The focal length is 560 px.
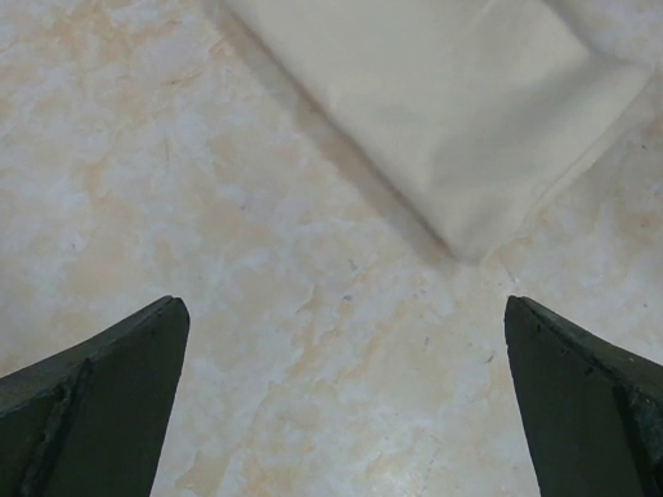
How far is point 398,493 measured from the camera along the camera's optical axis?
15.94 inches

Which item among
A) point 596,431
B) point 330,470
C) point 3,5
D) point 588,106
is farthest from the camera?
point 3,5

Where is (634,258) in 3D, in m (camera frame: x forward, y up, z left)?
(0.436, -0.008, -0.242)

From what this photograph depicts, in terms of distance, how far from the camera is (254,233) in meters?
0.440

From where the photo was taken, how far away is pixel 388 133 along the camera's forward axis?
0.417 metres

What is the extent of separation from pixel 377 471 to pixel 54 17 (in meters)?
0.458

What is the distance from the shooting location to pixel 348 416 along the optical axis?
0.415m

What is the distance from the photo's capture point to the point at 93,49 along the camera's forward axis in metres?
0.470

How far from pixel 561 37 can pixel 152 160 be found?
0.329 metres

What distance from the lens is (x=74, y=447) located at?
0.090m

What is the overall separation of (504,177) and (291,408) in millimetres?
228

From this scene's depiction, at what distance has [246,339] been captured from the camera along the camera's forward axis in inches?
16.73

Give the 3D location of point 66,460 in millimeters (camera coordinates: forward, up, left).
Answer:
(87, -33, 41)

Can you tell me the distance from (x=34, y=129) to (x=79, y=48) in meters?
0.079

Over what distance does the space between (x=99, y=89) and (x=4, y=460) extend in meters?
0.449

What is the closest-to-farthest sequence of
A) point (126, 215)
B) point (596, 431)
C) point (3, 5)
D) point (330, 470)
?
point (596, 431) < point (330, 470) < point (126, 215) < point (3, 5)

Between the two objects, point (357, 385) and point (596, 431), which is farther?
point (357, 385)

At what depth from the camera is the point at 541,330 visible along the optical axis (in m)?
0.122

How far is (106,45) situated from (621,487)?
0.498 m

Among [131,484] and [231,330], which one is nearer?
[131,484]

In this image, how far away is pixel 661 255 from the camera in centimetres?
43.7

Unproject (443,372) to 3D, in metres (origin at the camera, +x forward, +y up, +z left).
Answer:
(0.421, -0.094, -0.085)
